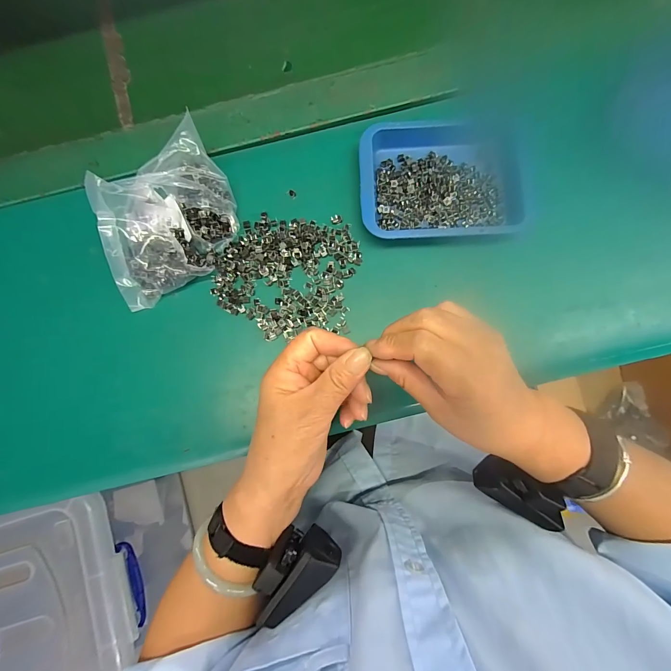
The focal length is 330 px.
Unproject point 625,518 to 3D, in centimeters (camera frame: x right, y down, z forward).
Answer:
(21.2, 13.3, 24.1)

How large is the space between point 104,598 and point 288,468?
70.5 centimetres

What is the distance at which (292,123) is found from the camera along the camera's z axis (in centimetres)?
34.2

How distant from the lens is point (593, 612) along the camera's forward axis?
179 mm

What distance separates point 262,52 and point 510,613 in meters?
0.547

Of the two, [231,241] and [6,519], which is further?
[6,519]

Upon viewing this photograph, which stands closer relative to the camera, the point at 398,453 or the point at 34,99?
the point at 398,453

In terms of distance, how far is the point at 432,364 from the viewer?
192 millimetres

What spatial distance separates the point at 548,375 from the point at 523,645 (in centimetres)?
20.5

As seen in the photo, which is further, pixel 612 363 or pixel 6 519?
pixel 6 519

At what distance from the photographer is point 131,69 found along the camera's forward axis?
1.229ft

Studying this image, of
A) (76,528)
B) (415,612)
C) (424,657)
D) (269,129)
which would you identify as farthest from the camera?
(76,528)

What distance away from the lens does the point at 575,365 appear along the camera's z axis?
11.70 inches

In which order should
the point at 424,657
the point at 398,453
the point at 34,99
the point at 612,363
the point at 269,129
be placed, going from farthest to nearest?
the point at 34,99
the point at 398,453
the point at 269,129
the point at 612,363
the point at 424,657

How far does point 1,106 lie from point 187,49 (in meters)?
0.390

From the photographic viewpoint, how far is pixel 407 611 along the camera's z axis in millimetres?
188

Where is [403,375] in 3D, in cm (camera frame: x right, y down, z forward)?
(4.5, 2.6, 21.8)

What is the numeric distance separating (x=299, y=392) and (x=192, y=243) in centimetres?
19.5

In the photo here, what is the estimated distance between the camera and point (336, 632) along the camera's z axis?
0.659ft

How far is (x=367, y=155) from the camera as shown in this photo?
318 mm

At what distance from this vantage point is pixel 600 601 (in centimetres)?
18.3

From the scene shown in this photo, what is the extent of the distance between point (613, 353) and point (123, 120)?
0.552 metres

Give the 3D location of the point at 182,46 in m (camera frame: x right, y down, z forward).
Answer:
(-0.179, -0.338, 0.387)
